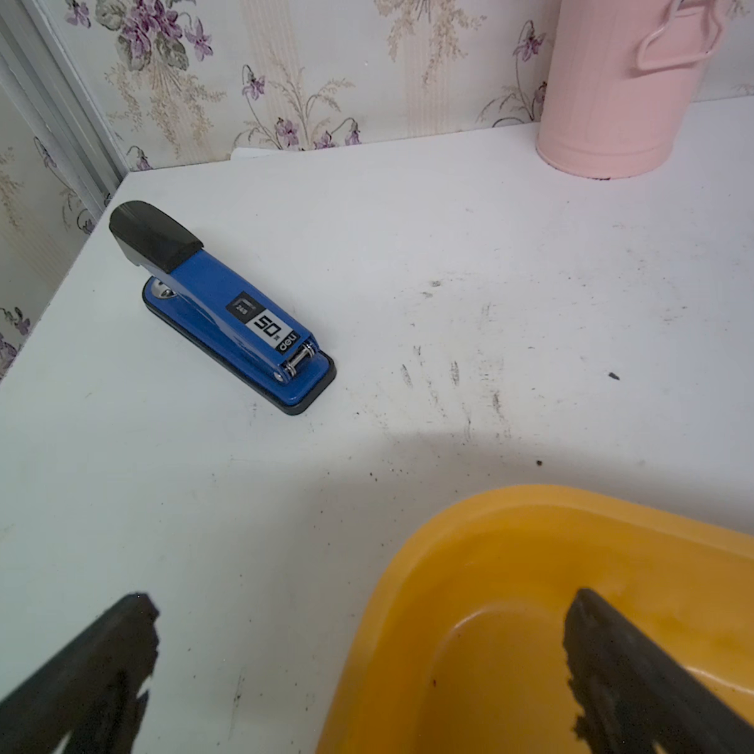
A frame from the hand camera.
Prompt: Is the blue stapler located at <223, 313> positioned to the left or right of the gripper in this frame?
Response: left

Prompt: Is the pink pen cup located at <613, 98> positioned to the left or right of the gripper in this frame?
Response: right

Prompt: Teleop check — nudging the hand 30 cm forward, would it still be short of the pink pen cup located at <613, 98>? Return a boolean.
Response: false

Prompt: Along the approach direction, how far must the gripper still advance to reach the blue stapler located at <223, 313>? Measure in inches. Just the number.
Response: 5.3

